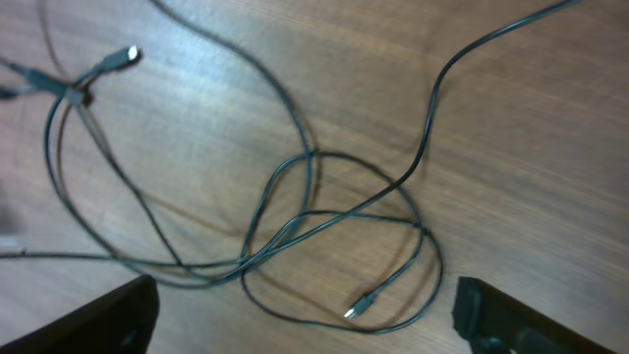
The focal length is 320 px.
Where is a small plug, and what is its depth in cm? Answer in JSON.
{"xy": [364, 304], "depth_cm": 23.8}
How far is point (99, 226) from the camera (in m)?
0.285
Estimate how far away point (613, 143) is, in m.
0.194
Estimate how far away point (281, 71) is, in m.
0.232
